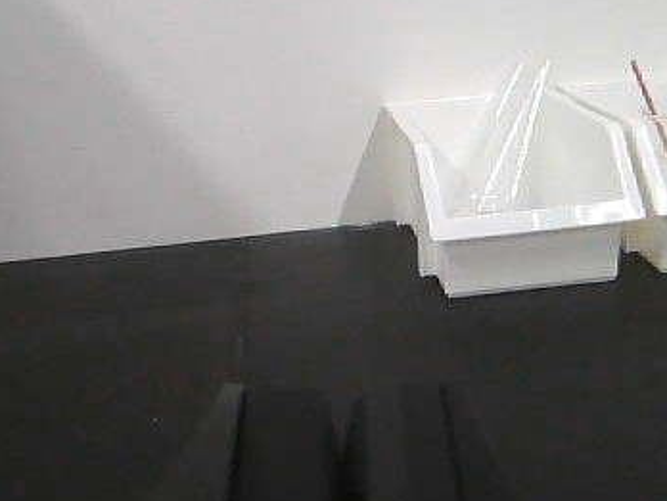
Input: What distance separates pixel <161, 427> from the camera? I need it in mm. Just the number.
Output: 551
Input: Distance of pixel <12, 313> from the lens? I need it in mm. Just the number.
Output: 742
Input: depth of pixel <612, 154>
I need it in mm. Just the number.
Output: 687
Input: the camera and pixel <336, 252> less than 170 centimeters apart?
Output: Yes
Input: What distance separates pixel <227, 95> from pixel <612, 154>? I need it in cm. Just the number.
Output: 34.1
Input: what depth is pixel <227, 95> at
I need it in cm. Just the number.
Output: 83.9
